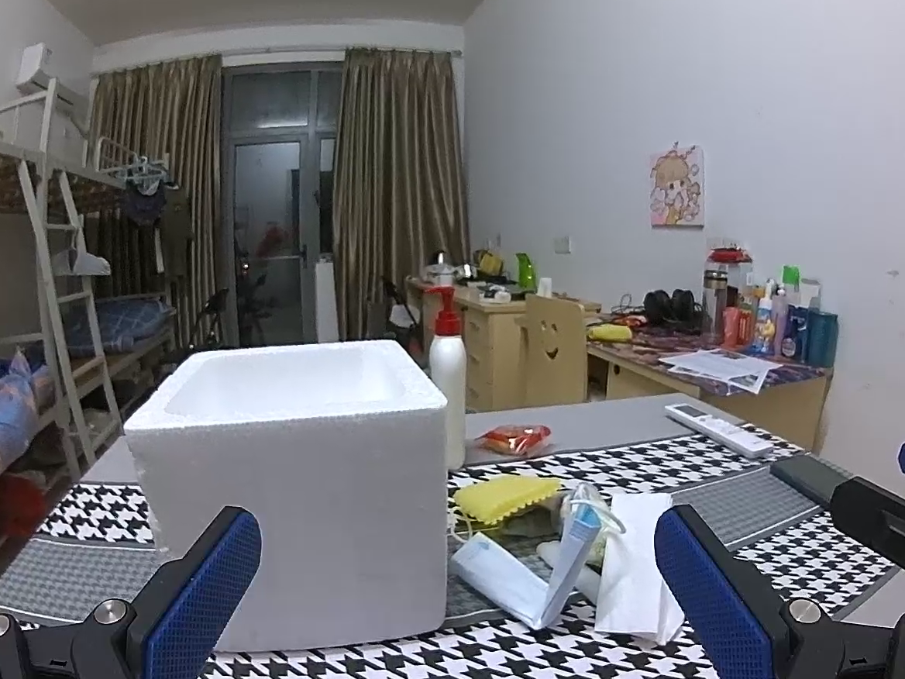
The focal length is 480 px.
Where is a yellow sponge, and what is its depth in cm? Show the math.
Location: (501, 496)
Opposite edges: (463, 510), (559, 481)
Span in pixels = √((559 − 463)² + (510 − 481)²) = 100 px
True span ≈ 8.2 cm
Distance = focal length × true span / span in pixels = 480 × 8.2 / 100 = 39.4 cm
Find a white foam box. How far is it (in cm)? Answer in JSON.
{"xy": [325, 440], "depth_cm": 22.2}
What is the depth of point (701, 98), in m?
1.322
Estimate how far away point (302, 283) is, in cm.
384.0
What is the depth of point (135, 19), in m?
2.413
